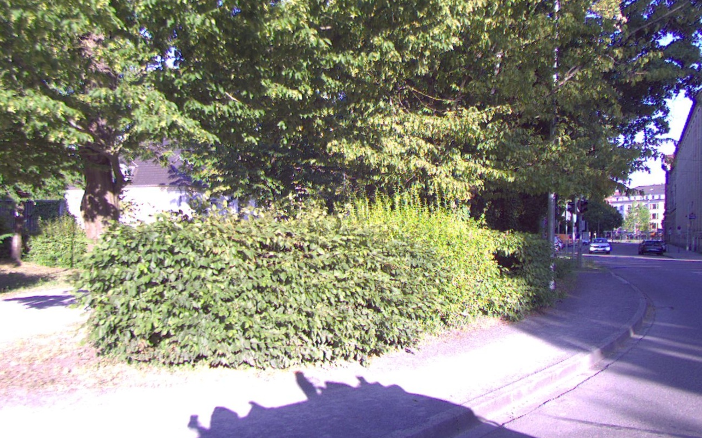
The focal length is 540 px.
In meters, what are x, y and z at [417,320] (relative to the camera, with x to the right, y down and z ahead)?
(0.92, 1.36, 7.64)

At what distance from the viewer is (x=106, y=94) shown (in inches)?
149

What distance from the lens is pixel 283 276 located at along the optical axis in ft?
16.7

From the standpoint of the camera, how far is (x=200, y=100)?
4.50 m

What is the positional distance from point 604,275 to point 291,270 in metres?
18.0

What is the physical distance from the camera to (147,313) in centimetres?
488

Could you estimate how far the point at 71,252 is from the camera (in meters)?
4.88

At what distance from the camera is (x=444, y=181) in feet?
29.0

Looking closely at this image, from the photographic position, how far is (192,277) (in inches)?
190

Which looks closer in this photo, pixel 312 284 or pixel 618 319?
pixel 312 284

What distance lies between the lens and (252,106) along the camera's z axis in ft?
18.0

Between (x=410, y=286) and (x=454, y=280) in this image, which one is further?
(x=454, y=280)

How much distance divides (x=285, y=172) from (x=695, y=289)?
41.6ft

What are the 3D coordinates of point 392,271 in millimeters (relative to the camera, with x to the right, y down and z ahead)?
(492, 610, 6578)

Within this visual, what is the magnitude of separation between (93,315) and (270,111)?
2.63 metres

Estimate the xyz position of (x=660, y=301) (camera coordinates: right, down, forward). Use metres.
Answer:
(7.55, 1.95, 14.05)

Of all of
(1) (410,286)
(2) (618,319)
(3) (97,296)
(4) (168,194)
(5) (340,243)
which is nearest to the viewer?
(3) (97,296)

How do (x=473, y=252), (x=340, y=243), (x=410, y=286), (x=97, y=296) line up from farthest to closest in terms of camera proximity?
(x=473, y=252) > (x=410, y=286) > (x=340, y=243) > (x=97, y=296)

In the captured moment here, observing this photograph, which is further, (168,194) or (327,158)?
(168,194)

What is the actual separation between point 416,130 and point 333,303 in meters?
5.78

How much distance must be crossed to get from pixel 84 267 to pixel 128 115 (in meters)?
1.53

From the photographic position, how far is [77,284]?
15.6ft

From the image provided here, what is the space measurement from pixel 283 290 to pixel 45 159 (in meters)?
2.78
